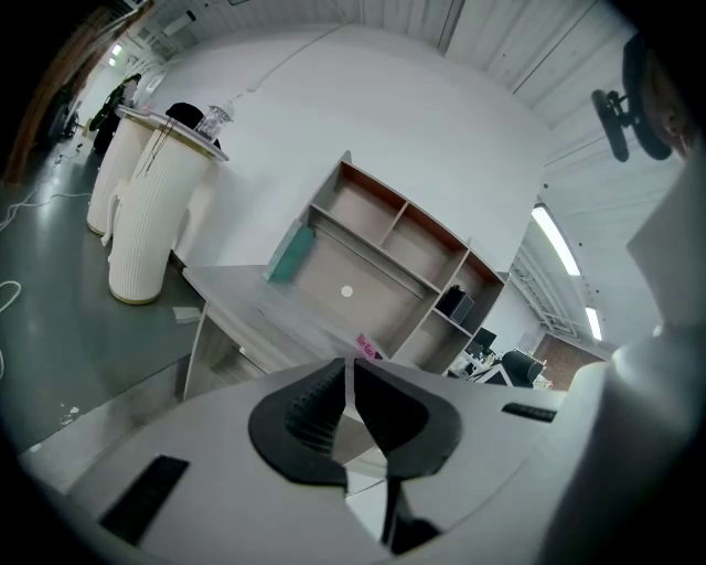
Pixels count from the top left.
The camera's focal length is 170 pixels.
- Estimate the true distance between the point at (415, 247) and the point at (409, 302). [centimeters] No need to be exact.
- As the crow flies, the point at (415, 247) to the point at (409, 302) is 25 centimeters.
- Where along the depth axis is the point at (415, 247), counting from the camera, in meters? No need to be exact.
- Measured from the camera, the point at (415, 247) is 0.71 meters away.
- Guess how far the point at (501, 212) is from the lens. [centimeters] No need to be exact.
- Seen from the camera, the point at (501, 212) lies at a depth of 67 centimeters.
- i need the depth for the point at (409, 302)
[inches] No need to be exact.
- Looking through the camera, the point at (409, 302) is about 29 inches away.
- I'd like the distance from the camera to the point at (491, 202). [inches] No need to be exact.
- Along the camera's viewing axis, the point at (491, 202) is 26 inches out.
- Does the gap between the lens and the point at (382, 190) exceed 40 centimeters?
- Yes.
